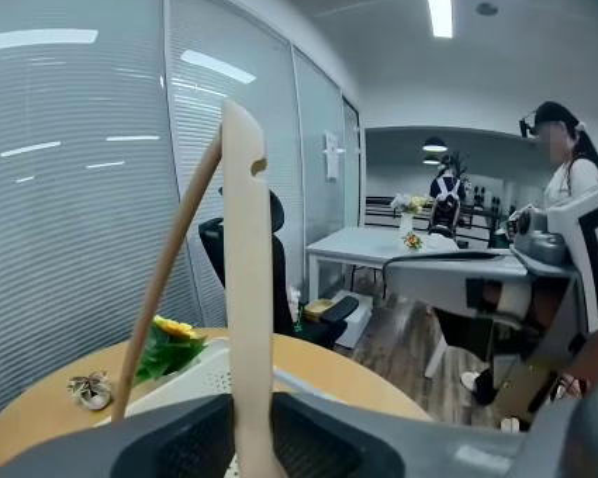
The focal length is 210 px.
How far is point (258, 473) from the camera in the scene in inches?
2.72

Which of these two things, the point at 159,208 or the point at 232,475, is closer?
the point at 232,475

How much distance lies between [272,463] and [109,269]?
80.2cm

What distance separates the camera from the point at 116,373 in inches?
11.91

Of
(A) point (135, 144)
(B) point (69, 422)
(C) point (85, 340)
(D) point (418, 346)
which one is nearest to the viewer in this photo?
(B) point (69, 422)

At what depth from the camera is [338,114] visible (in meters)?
2.357

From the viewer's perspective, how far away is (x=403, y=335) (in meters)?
1.620

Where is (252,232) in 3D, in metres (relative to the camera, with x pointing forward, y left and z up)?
(0.100, 0.022, 0.003)

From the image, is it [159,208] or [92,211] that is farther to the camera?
[159,208]

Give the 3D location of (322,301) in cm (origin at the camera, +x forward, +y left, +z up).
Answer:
(121.5, -14.7, -35.8)

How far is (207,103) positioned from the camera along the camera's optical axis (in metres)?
0.898

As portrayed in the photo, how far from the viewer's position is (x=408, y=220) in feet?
4.323

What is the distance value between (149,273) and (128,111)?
62.7 centimetres

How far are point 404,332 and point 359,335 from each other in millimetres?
449

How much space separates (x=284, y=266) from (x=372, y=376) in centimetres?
36.3

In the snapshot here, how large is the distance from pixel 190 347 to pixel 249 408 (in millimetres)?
262

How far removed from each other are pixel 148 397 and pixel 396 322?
6.655 feet

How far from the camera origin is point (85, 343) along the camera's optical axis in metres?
0.439

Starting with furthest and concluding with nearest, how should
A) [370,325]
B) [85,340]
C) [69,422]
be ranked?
[370,325] > [85,340] > [69,422]

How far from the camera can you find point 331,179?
87.56 inches

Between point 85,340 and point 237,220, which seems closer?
point 237,220

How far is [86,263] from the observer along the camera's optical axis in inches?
18.95

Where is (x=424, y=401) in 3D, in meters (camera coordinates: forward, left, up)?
(0.986, -0.807, -0.893)
